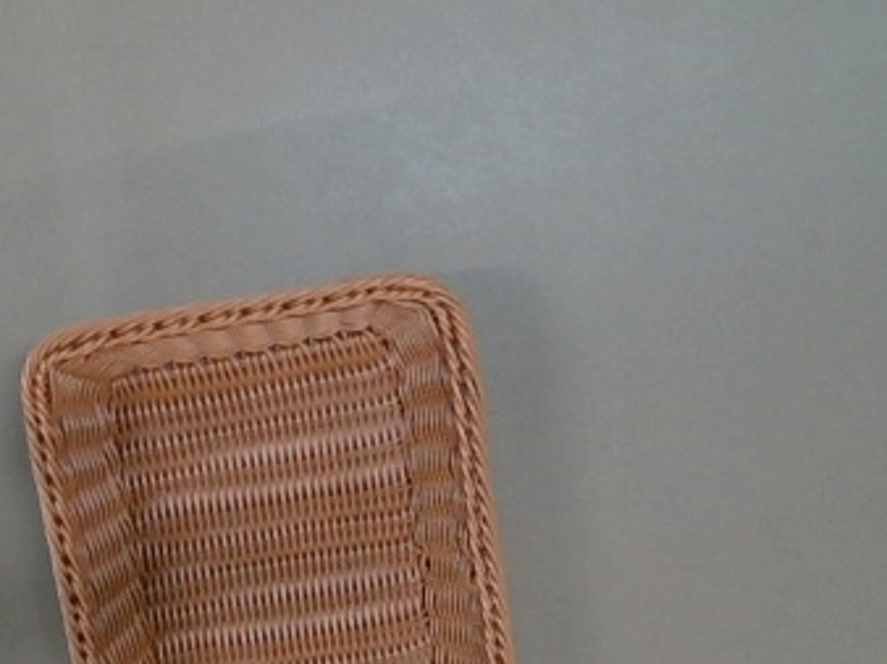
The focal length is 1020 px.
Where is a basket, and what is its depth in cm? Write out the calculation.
Position in the image: (263, 465)
Edges: (67, 626), (497, 557)
Size in the image = √((497 - 67)² + (626 - 557)²) = 436 px
Real size ≈ 23.8 cm
Depth = focal length × real size / size in the image = 1020 × 23.8 / 436 = 55.7 cm
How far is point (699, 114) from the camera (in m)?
0.578
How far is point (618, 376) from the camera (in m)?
0.598
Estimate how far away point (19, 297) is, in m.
0.593
